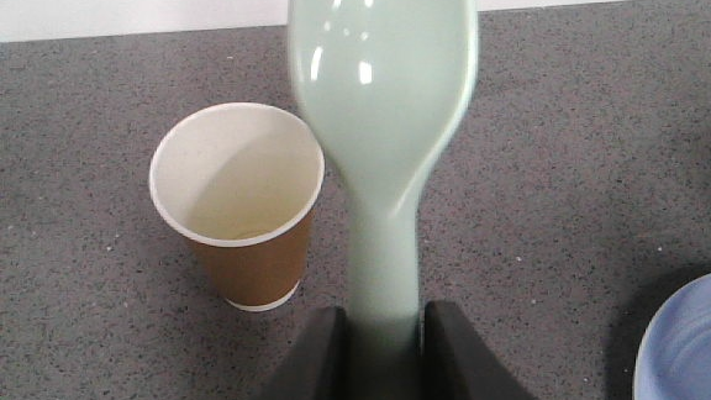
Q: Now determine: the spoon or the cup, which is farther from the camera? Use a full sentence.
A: Of the spoon and the cup, the one sitting further away is the cup.
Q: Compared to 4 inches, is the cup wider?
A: Nope.
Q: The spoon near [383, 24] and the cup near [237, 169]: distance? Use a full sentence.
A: The distance separating the spoon near [383, 24] and the cup near [237, 169] is roughly 10.4 inches.
